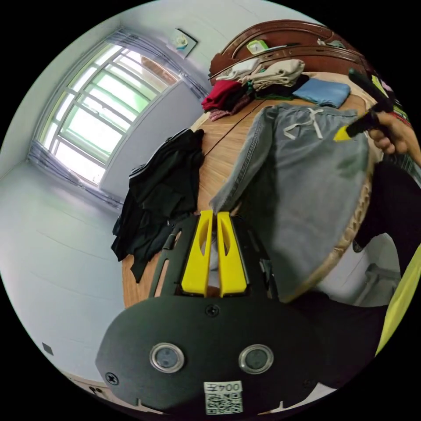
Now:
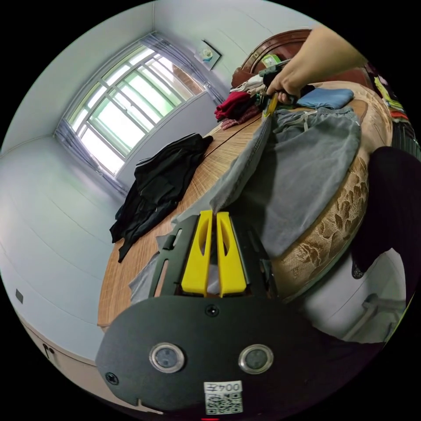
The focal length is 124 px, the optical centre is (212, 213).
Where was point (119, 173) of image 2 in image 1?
[102, 182]
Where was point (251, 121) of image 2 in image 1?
[246, 112]
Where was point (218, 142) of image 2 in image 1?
[214, 137]
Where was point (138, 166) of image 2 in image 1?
[133, 176]
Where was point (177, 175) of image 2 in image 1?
[181, 180]
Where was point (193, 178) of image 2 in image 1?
[200, 182]
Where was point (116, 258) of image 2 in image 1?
[131, 278]
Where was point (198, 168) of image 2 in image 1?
[201, 170]
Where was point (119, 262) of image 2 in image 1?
[138, 283]
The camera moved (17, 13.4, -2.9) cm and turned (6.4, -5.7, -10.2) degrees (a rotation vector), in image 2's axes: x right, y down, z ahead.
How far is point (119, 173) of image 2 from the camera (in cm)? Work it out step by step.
Match in image 1: (102, 182)
Lens distortion: too large to triangulate
Depth ≈ 263.1 cm
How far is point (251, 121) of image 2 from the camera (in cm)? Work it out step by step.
Match in image 1: (246, 112)
Lens distortion: too large to triangulate
Depth ≈ 96.8 cm
